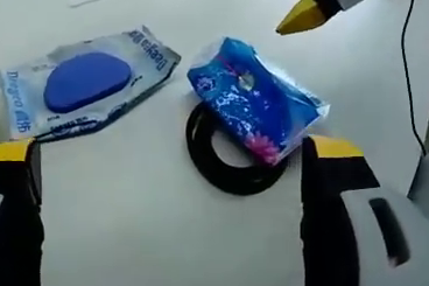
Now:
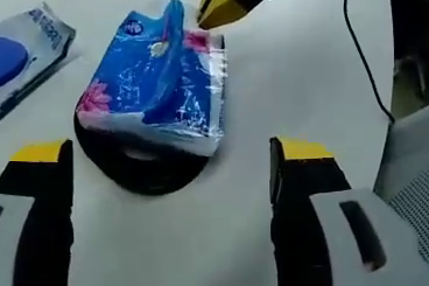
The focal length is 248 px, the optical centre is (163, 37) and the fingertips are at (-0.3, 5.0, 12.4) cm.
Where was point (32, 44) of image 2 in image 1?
[135, 63]
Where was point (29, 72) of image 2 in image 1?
[136, 89]
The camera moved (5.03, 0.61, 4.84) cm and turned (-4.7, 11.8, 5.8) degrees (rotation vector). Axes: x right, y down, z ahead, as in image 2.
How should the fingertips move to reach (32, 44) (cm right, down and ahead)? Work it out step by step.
Match in image 1: (135, 63)
Lens distortion: too large to triangulate
Depth ≈ 24.6 cm
Right of the camera ≈ -14.5 cm
Down from the camera ≈ 0.8 cm
From the fingertips = (right, down, depth) − fingertips = (-14.5, 0.8, 24.6) − (-0.3, 5.0, 12.4) = (-14.2, -4.2, 12.2) cm
Would closing now pinch that exact spot? no
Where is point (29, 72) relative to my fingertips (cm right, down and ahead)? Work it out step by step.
Match in image 1: (136, 89)
Lens distortion: too large to triangulate
Depth ≈ 21.6 cm
Right of the camera ≈ -13.1 cm
Down from the camera ≈ 3.5 cm
From the fingertips = (right, down, depth) − fingertips = (-13.1, 3.5, 21.6) − (-0.3, 5.0, 12.4) = (-12.8, -1.5, 9.2) cm
Would closing now pinch that exact spot? no
